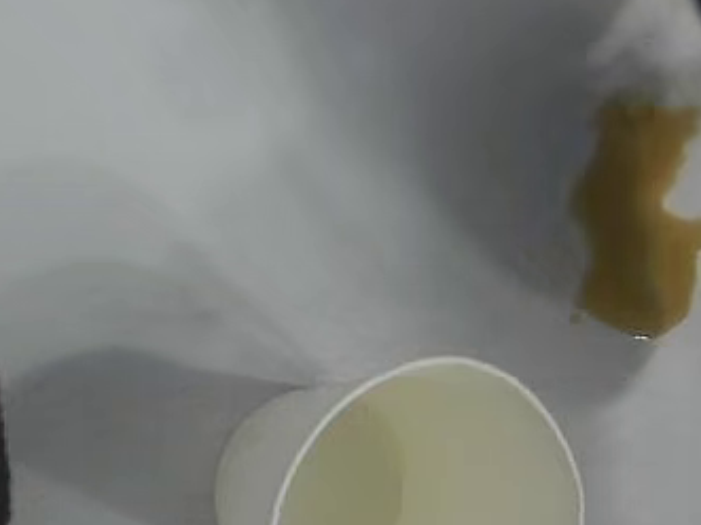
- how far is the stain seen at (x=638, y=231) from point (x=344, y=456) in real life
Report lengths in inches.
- 4.9 in.
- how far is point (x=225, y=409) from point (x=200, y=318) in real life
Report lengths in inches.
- 1.0 in.
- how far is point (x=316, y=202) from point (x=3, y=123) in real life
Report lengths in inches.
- 3.5 in.
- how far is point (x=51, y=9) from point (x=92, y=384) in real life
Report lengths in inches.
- 3.9 in.
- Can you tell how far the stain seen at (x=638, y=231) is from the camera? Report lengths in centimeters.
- 35.5 cm.
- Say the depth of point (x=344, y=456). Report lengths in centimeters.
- 31.0 cm.
